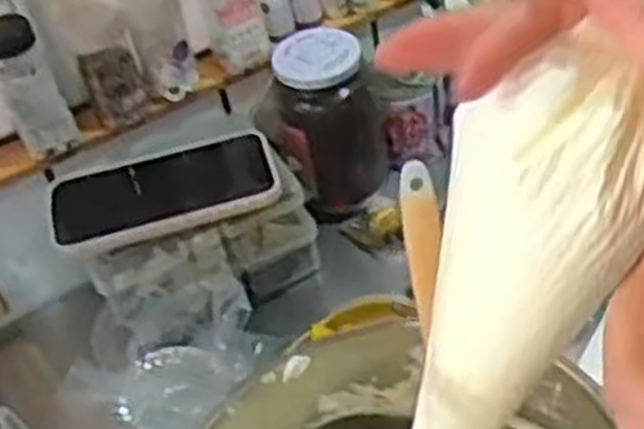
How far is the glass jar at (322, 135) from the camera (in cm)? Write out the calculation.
Opposite edges: (290, 36), (357, 213)
Physical span: about 16.3 cm
Apparent span = sqrt((357 - 290)^2 + (213 - 36)^2) = 189 px
Focal length: about 1000 px
Depth = focal length * physical span / apparent span = 1000 * 16.3 / 189 = 86.2 cm
